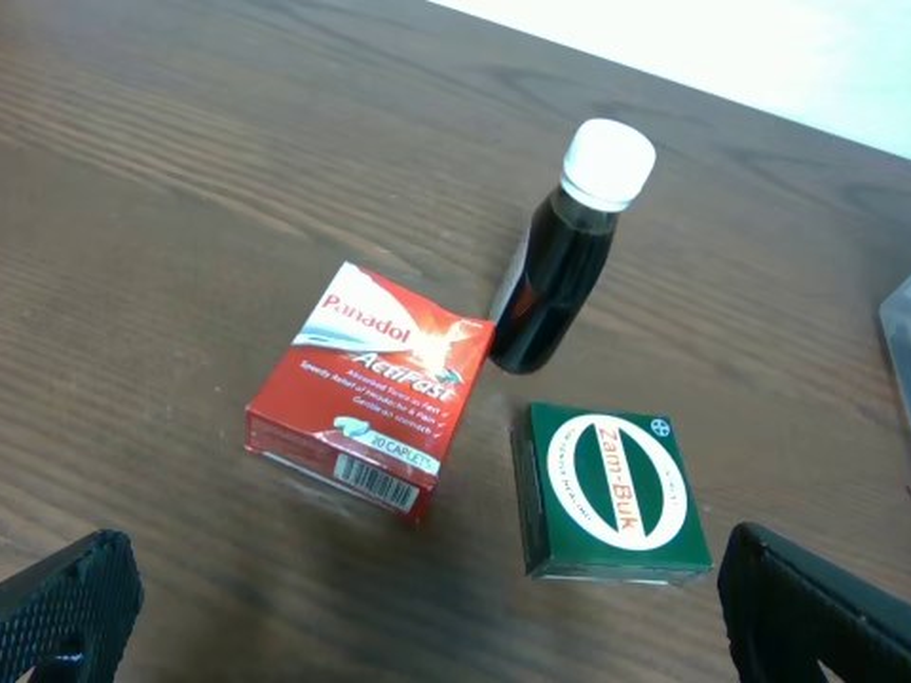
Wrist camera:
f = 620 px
- Specify the displacement of the fingertips to the white cap seen at column 608, row 164, resolved along the gripper's left-right, up-down and forward-back axes. Measure in centimeters.
- 7.0 centimeters to the right; 3.3 centimeters up; 15.4 centimeters forward
- aligned with the red Panadol box seen at column 367, row 387 within 3 centimeters?
- No
- How deep is the green Zam-Buk box seen at column 615, row 488 relative to the fingertips, in the gripper's pointing direction in centimeters?
- 11.2 centimeters
- Determine if the end effector, advanced 30 centimeters along its pointing direction, would still be short of the red Panadol box seen at column 367, row 387.
- No
- Should the end effector go left or right so it's aligned with the green Zam-Buk box seen at column 615, row 488?
- Right
